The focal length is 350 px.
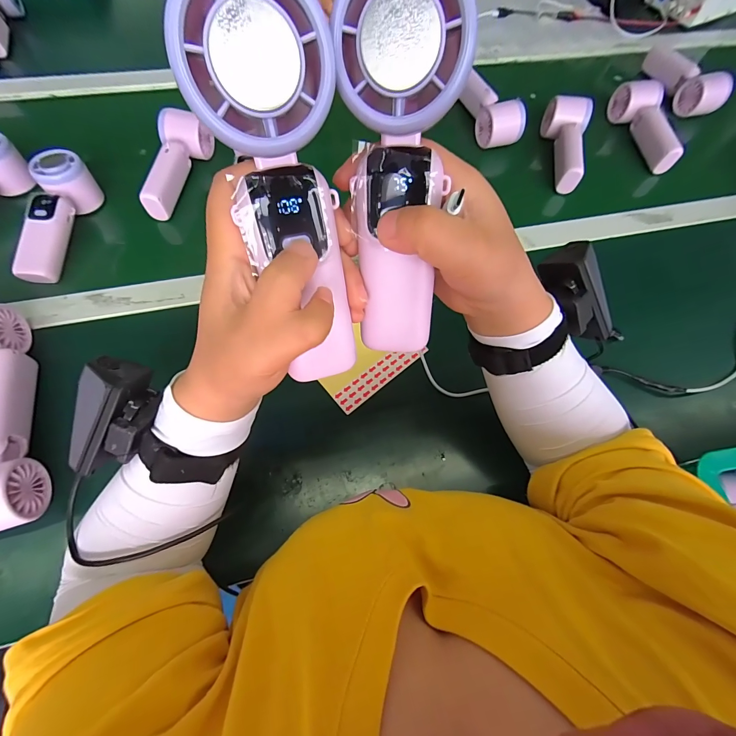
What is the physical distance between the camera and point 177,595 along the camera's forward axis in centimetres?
21.5

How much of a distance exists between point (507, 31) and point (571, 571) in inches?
37.16

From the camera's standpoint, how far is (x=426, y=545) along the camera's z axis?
231 mm

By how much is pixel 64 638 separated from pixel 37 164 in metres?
0.506

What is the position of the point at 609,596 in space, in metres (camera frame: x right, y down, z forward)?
(0.125, 0.118, 0.180)

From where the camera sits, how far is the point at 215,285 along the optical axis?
6.41 inches

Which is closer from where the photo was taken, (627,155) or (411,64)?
(411,64)

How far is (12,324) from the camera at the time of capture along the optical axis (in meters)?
0.362

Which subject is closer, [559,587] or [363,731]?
[363,731]

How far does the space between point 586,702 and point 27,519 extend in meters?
0.409

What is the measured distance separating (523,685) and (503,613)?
0.031 metres

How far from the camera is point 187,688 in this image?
0.168 m

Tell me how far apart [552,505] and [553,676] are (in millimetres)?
136

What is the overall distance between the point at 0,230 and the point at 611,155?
0.960m

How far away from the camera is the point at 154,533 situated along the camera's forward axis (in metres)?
0.226

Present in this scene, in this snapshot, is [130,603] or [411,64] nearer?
[411,64]

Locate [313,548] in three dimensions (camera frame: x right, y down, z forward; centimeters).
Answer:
(-3.7, 12.2, 23.4)

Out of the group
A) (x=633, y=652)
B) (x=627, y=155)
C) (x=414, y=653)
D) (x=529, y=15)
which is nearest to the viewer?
(x=633, y=652)

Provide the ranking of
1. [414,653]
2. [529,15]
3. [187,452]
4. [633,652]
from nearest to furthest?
[633,652] → [414,653] → [187,452] → [529,15]

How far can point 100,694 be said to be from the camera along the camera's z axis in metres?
0.158

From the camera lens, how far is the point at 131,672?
16.9 cm

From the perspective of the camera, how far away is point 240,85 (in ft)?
0.395

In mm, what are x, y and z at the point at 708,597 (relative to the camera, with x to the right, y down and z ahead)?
(152, 103, 156)
